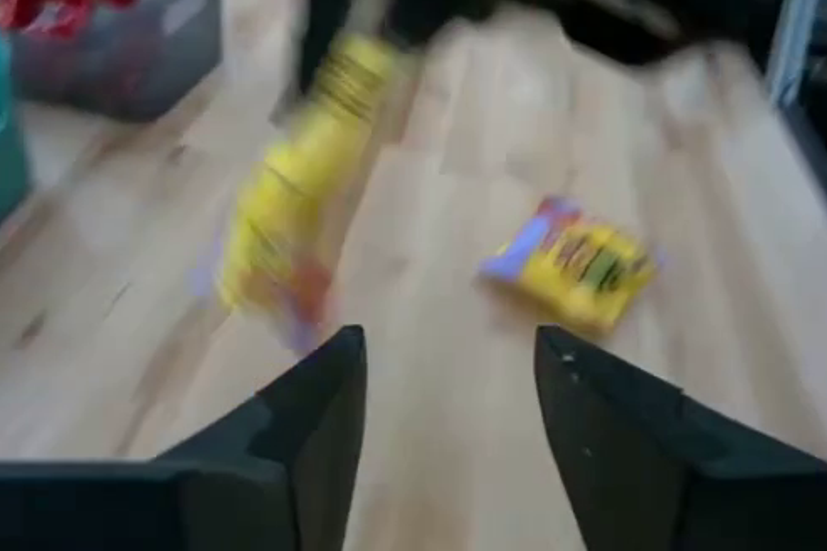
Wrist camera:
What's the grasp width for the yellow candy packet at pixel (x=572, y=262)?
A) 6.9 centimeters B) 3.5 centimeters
A)
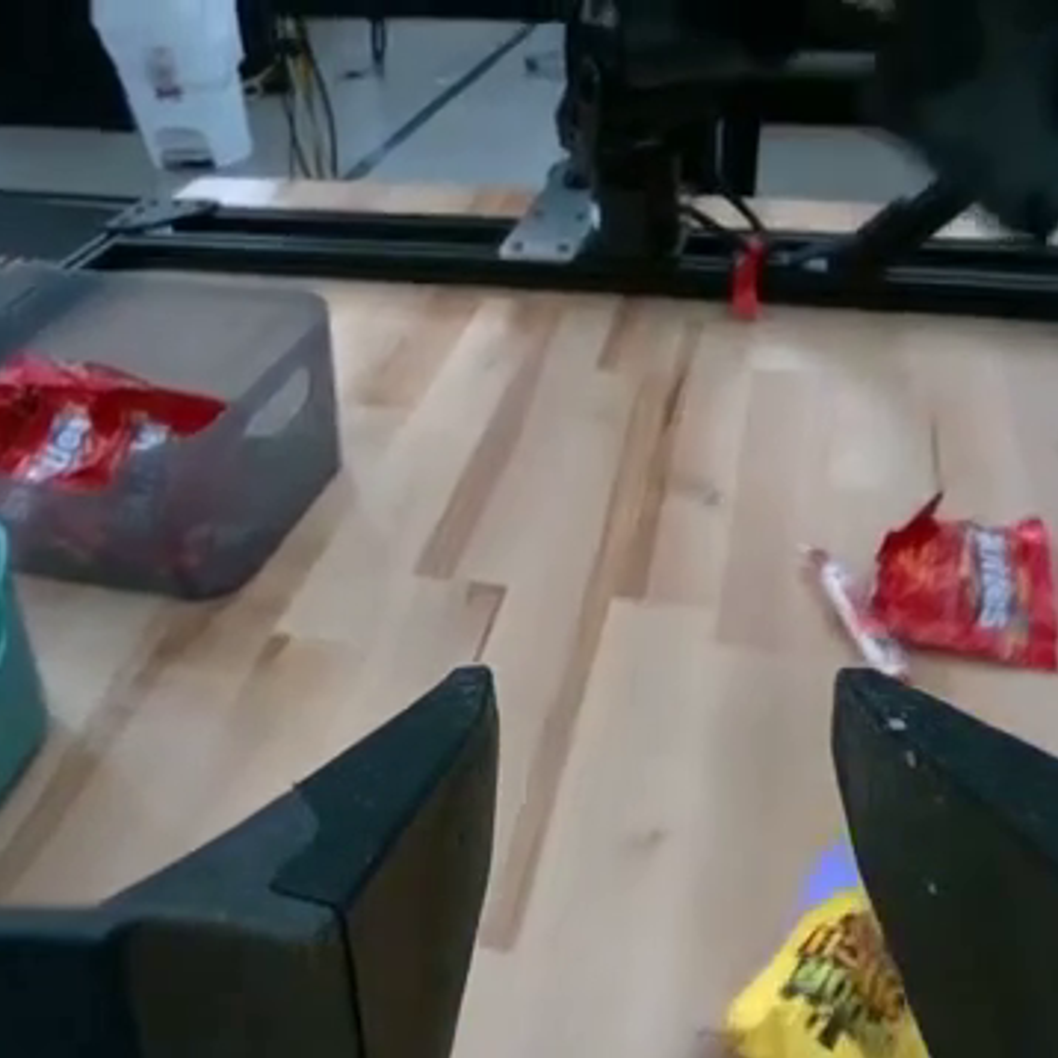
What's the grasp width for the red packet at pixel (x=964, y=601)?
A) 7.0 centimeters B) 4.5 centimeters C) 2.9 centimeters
A)
